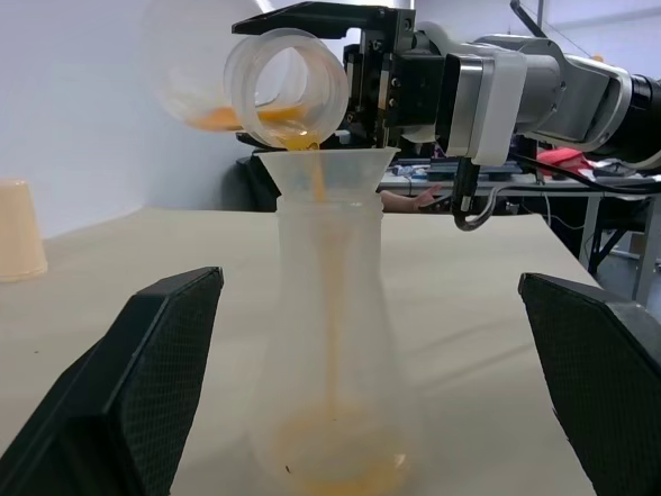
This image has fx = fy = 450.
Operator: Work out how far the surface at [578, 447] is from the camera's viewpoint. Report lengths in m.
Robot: Maybe 0.077 m.
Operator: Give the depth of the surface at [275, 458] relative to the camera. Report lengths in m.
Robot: 0.212 m from the camera.
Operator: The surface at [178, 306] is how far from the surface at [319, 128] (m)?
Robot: Around 0.126 m, point to point.
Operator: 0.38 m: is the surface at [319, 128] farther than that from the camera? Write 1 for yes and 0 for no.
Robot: 0
